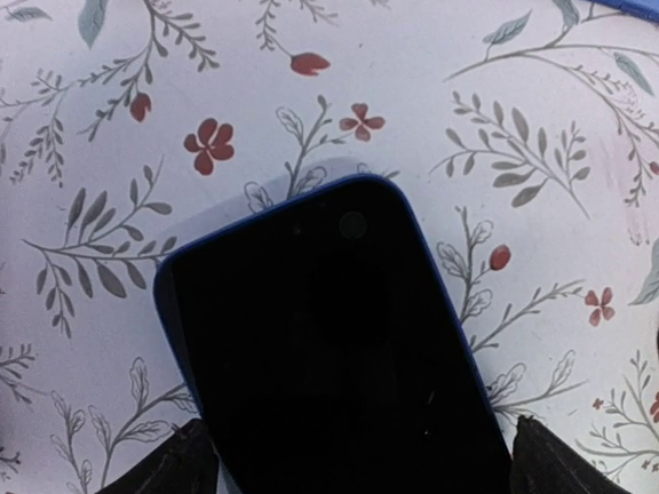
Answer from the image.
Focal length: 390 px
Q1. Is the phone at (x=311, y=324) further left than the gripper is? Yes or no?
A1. yes

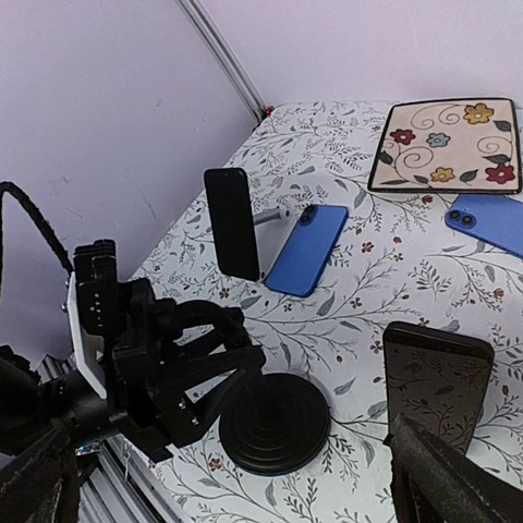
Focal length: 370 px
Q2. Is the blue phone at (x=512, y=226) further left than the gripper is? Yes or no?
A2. no

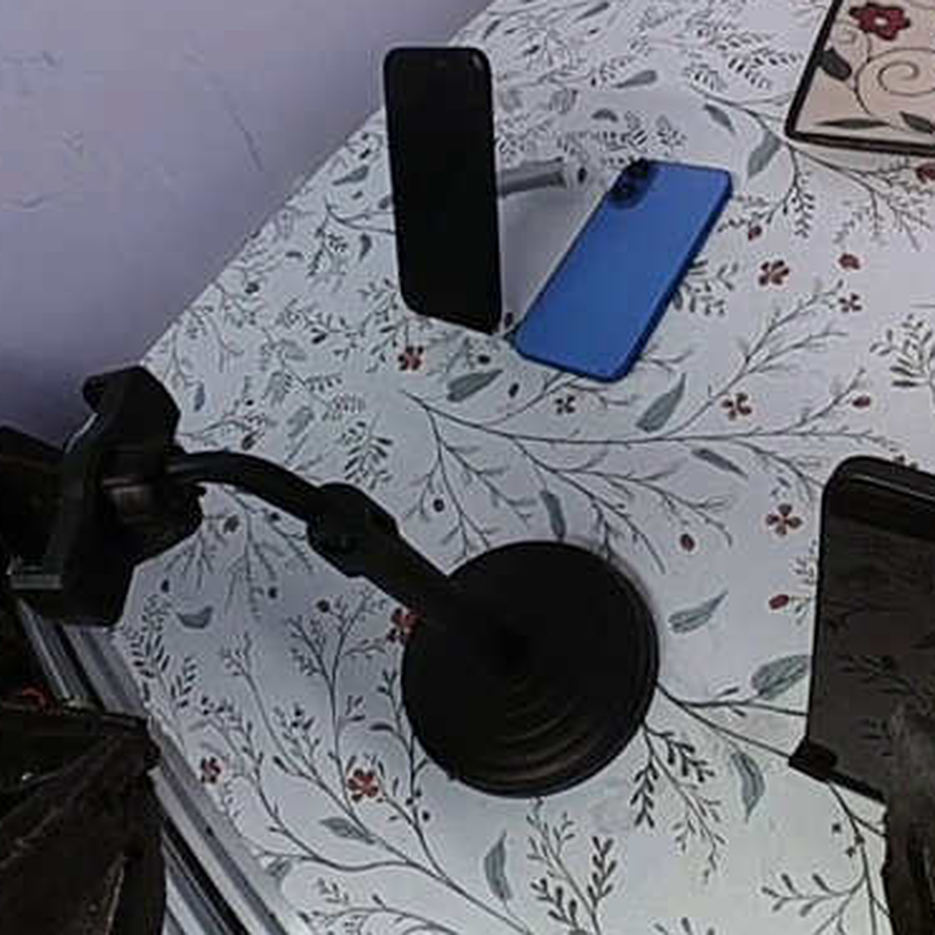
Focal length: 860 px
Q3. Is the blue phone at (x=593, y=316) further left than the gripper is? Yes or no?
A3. no

